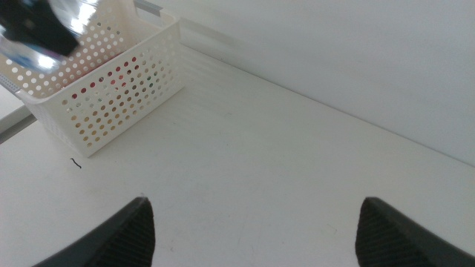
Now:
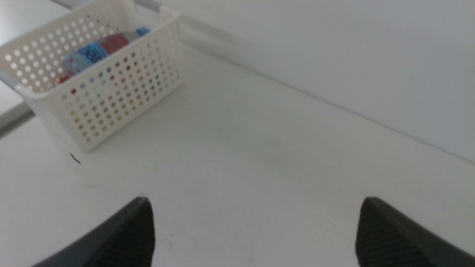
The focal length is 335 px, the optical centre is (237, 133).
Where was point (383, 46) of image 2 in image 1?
[384, 49]
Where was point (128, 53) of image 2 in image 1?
[129, 56]
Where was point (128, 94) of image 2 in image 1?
[129, 98]
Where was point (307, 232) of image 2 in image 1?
[309, 237]
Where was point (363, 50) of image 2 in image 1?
[364, 53]
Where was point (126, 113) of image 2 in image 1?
[127, 117]
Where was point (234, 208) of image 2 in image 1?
[235, 212]
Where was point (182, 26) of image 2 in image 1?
[182, 29]
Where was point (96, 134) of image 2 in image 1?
[96, 139]
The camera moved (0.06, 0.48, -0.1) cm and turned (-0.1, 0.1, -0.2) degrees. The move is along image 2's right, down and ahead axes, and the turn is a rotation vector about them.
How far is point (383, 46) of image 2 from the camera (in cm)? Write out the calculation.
Match in image 1: (384, 49)
Lens distortion: small
Corrected for the turn = (384, 49) rotated by (0.1, -0.1, 0.2) degrees = (384, 49)
Parallax in y = 49 - 46 = 3 px, too small to triangulate
Estimated depth: about 47.9 cm
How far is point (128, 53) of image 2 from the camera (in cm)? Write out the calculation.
Match in image 1: (129, 56)
Lens distortion: small
Corrected for the turn = (129, 56) rotated by (0.1, -0.1, 0.2) degrees = (129, 55)
Parallax in y = 55 - 53 = 2 px, too small to triangulate
Estimated depth: about 50.8 cm
